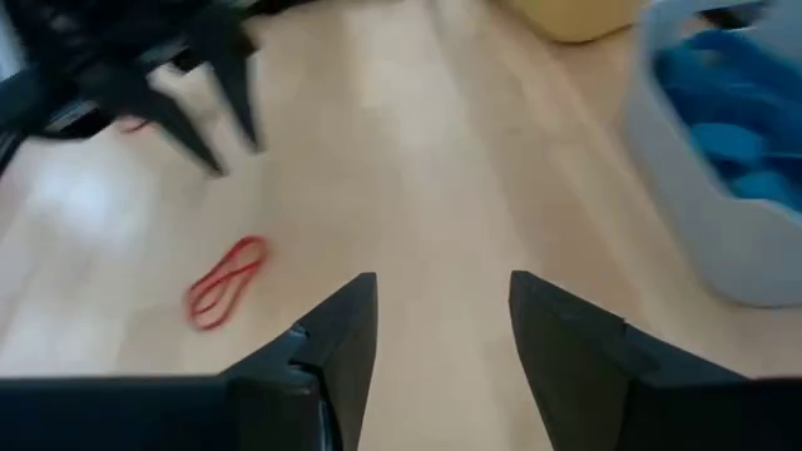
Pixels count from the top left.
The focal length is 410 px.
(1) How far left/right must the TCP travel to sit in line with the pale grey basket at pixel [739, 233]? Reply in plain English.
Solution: Around 15.6 centimeters to the right.
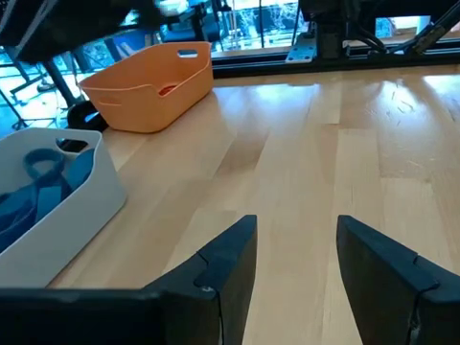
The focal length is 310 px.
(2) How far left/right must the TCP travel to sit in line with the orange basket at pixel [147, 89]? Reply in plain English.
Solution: Around 17.9 centimeters to the left.
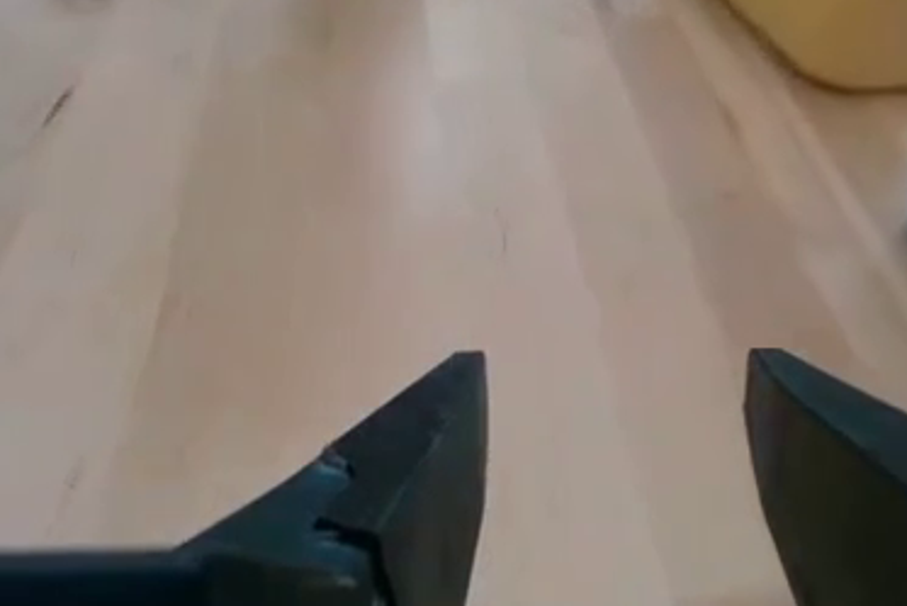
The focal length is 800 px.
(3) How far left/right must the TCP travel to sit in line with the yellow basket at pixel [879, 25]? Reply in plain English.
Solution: Around 15.9 centimeters to the right.
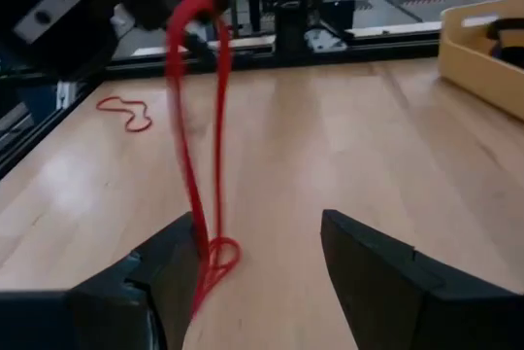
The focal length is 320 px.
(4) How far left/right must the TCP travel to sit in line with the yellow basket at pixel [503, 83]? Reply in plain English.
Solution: Around 27.9 centimeters to the right.
